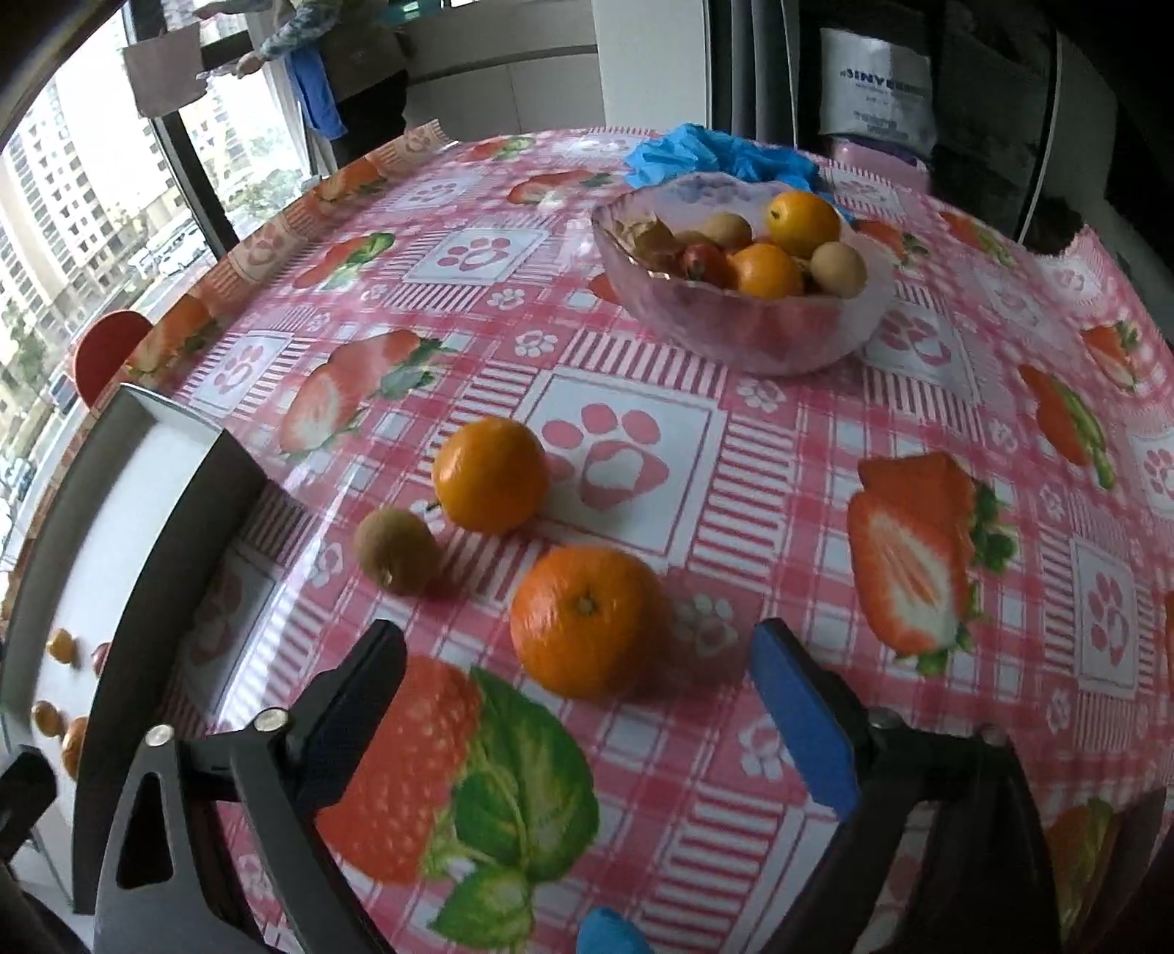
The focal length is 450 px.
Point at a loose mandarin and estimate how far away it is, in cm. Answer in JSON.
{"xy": [588, 618], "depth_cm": 9.3}
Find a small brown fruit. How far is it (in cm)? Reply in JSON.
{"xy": [395, 552], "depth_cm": 12.0}
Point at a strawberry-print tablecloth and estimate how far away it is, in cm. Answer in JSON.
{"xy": [919, 411], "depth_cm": 14.6}
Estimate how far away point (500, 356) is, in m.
0.19
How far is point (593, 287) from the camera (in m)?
0.21
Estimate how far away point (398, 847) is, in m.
0.09
